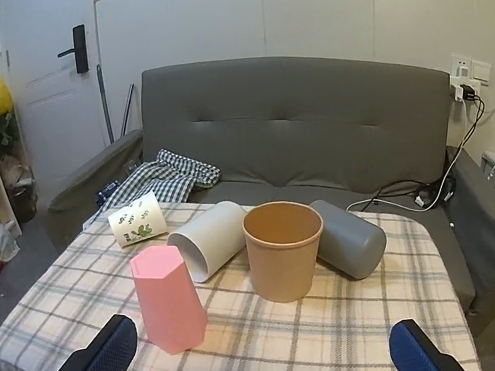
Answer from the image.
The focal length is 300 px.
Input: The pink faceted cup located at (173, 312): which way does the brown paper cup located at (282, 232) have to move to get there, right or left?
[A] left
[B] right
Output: A
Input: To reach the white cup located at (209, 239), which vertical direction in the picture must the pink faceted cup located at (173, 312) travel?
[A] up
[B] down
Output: A
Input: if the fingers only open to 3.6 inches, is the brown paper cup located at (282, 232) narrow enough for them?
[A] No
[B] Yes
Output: B
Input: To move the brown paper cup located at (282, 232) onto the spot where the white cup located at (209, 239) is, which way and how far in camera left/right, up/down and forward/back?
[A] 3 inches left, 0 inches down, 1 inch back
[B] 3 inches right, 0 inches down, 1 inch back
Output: A
